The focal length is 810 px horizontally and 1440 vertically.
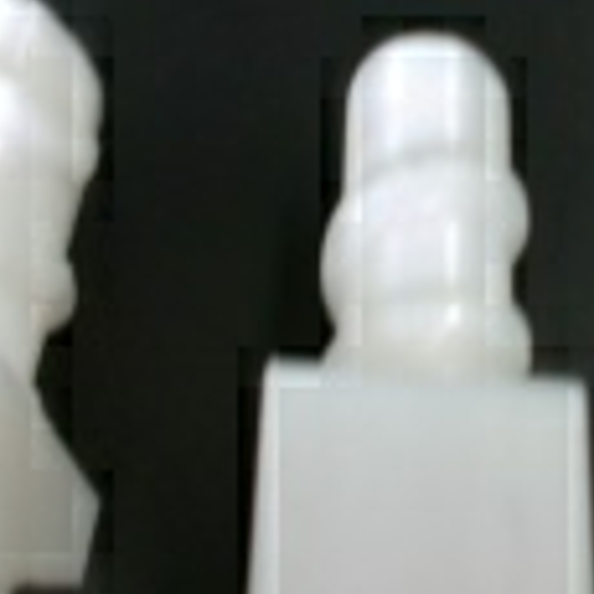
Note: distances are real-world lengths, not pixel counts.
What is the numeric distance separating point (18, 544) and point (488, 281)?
4.8 centimetres

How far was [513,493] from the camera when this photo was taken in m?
0.06

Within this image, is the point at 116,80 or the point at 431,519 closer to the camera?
the point at 431,519

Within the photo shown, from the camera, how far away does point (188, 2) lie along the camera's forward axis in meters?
0.13

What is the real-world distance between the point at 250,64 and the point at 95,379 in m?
0.03

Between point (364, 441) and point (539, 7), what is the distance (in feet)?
0.24

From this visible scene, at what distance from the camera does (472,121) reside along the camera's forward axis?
0.08m

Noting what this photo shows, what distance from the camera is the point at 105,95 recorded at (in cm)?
12.6

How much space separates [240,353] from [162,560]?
0.059ft

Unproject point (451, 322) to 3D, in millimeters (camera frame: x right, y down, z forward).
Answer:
(14, 1, 76)

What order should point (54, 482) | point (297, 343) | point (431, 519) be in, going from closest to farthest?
point (431, 519)
point (54, 482)
point (297, 343)

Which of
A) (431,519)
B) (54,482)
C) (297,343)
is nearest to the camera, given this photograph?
(431,519)

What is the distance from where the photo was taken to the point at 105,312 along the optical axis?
0.12 m

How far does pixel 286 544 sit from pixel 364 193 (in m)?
0.03

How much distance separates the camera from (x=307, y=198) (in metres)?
0.12

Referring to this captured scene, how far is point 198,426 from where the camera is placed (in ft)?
0.37

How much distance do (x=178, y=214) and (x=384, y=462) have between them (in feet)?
0.21

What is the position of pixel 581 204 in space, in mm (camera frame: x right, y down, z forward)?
(40, -7, 112)

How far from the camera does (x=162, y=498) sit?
0.364 ft

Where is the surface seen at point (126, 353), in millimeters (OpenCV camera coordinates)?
(-23, 4, 116)

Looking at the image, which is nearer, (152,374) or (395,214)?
(395,214)

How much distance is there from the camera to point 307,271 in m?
0.12

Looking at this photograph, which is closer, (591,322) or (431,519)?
(431,519)
